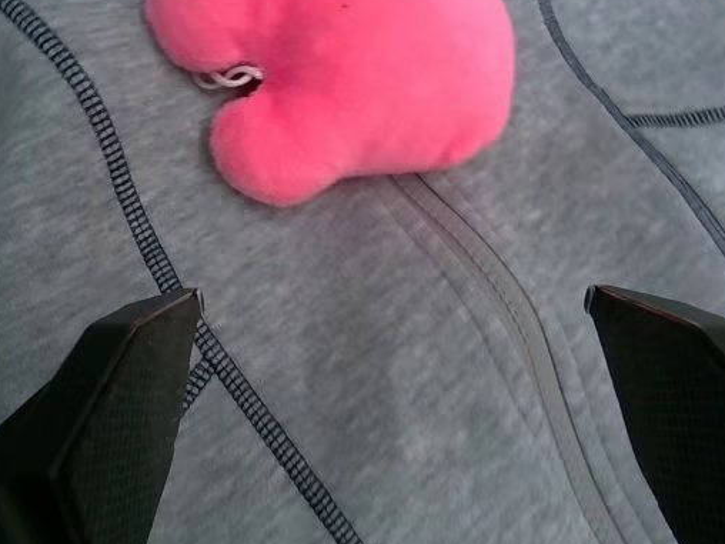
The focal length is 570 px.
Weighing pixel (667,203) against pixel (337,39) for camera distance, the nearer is pixel (337,39).
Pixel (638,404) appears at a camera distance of 4 inches.
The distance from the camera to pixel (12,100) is 5 inches.
